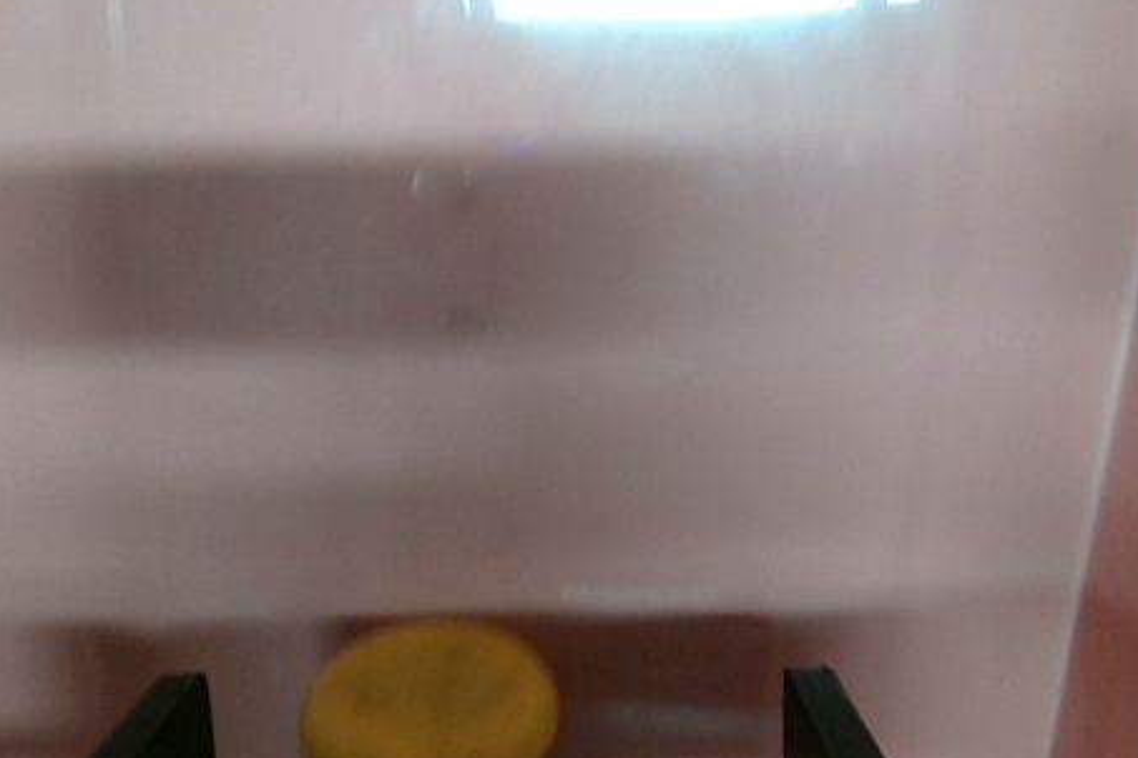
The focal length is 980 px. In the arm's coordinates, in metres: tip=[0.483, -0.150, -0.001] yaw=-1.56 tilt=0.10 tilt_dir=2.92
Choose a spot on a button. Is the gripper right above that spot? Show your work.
Button: at (428, 736)
Where the gripper would land: (500, 688)
Error right in the image ~ -0.010 m
Error up in the image ~ 0.002 m
Image right, in the arm's axes = (cos(yaw), sin(yaw)) = (cos(-1.56), sin(-1.56)) = (0.011, -1.000)
Image up, in the arm's axes = (-sin(yaw), cos(yaw)) = (1.000, 0.011)
Move = error right * image right + error up * image up = -0.010 * (0.011, -1.000) + 0.002 * (1.000, 0.011) = (0.002, 0.010) m
Target = tip + move = (0.483, -0.150) + (0.002, 0.010) = (0.485, -0.140) m
Distance to move = sqrt(0.002**2 + 0.010**2) = 0.010 m
Lined up (within 0.02 m)? 0.010 < 0.02, so yes
